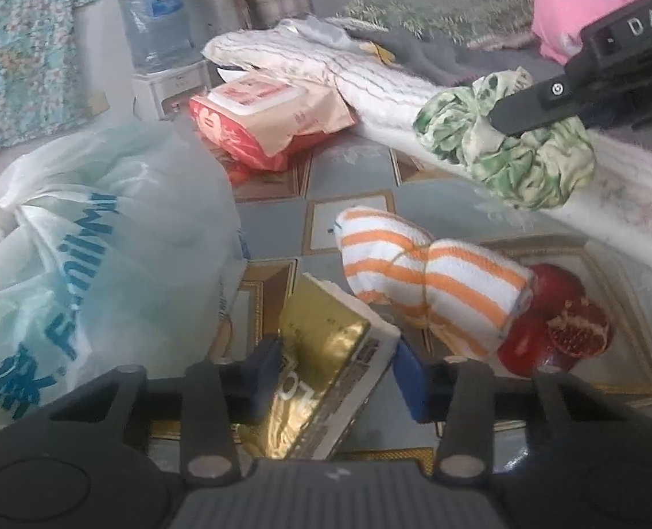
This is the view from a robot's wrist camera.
Operator: Of the two, the spot at pixel [323, 217] and the spot at pixel [191, 162], which one is farther back?
Robot: The spot at pixel [323, 217].
Operator: Need the farther of the spot at pixel [85, 376] and the spot at pixel [11, 87] from the camera.
Robot: The spot at pixel [11, 87].
Operator: Between the spot at pixel [191, 162] and the spot at pixel [85, 376], how far is it?
Robot: Roughly 14.8 centimetres.
